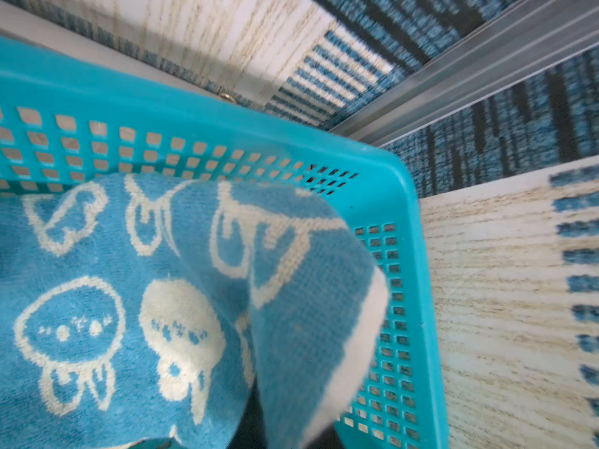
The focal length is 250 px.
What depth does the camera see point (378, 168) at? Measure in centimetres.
about 19.4 cm

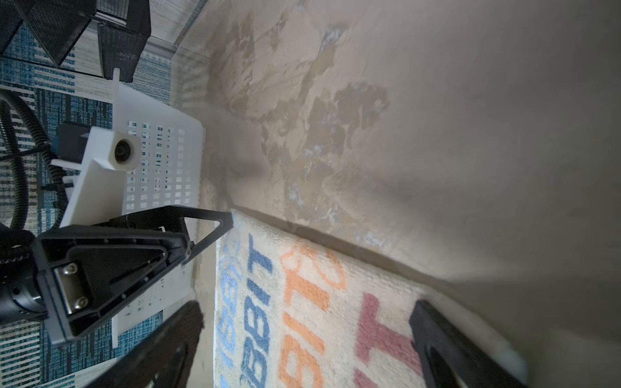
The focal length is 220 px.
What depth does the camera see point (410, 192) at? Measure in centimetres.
about 10.3 cm

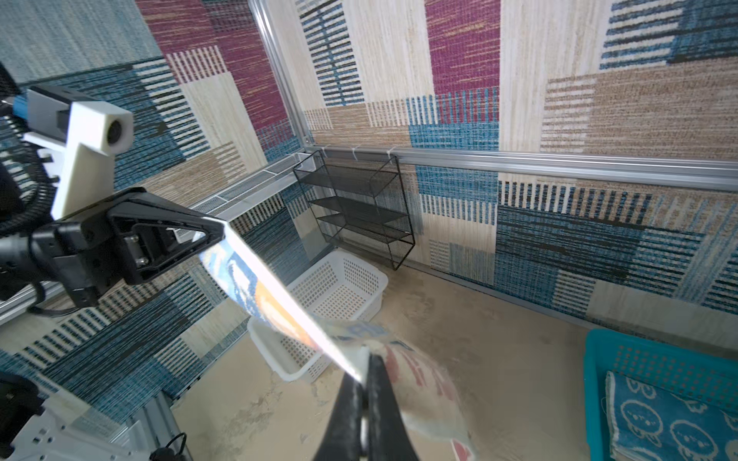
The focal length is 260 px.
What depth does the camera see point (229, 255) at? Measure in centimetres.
about 22.2 cm

